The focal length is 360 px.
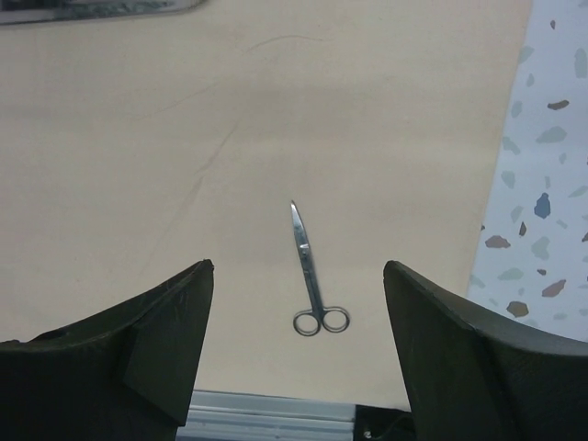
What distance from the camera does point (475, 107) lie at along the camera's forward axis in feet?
0.856

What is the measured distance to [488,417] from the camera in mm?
69

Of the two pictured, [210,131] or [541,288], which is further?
[541,288]

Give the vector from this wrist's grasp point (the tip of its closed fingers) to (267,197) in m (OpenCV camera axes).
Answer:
(-0.026, -0.042, 0.149)

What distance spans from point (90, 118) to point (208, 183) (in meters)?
0.104

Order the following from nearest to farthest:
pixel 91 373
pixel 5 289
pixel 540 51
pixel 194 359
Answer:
pixel 91 373 < pixel 194 359 < pixel 540 51 < pixel 5 289

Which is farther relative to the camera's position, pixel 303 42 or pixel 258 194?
pixel 258 194

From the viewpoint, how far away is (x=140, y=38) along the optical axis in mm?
258

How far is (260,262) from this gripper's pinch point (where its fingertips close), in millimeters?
177

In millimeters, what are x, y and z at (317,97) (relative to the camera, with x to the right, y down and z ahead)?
(12, -94, 265)

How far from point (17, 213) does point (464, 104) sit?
1.266 ft

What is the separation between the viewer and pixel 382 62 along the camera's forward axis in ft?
0.832

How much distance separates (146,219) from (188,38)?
15.1 cm

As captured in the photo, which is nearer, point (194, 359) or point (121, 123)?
point (194, 359)

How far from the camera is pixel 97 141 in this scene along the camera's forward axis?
0.289m

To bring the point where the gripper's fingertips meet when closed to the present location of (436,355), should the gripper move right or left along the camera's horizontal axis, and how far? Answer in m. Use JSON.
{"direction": "right", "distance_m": 0.036}

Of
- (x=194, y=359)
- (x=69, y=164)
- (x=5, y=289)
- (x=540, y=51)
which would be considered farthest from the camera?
(x=5, y=289)

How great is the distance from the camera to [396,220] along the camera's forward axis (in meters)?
0.299

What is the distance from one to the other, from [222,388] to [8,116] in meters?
0.318

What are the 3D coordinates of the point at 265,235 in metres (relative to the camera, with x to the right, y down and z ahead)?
(-0.031, 0.008, 0.312)

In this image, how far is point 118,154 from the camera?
0.960ft

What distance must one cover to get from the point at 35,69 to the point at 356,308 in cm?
32.5

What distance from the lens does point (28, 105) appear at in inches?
11.11

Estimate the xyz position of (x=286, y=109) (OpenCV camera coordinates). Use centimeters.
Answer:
(-1.1, -8.7, 27.0)

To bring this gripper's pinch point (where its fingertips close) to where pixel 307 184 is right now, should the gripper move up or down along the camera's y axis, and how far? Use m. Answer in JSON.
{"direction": "up", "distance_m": 0.052}

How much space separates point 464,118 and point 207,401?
37.8cm

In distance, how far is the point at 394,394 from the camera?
370mm
